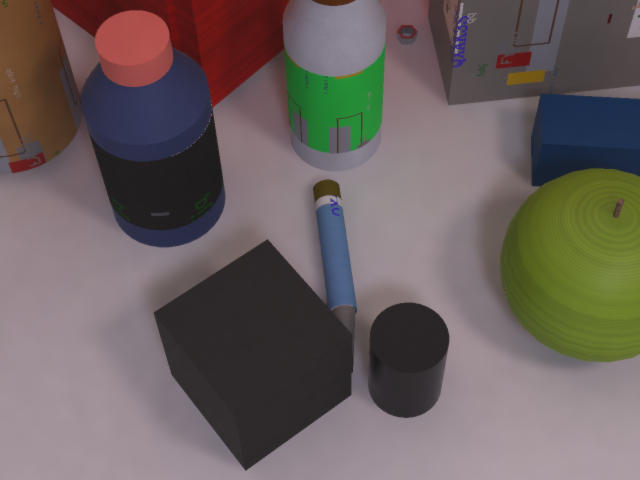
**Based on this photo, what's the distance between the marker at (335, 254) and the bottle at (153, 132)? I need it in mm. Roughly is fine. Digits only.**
105

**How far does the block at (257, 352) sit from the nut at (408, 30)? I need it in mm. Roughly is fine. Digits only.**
238

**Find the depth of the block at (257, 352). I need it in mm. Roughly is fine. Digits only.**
448

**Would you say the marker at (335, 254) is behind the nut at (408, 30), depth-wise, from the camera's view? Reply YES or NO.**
NO

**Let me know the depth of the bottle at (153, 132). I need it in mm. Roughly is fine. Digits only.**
473

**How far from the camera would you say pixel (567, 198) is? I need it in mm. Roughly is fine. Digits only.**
466

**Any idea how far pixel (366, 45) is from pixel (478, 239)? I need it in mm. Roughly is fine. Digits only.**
111

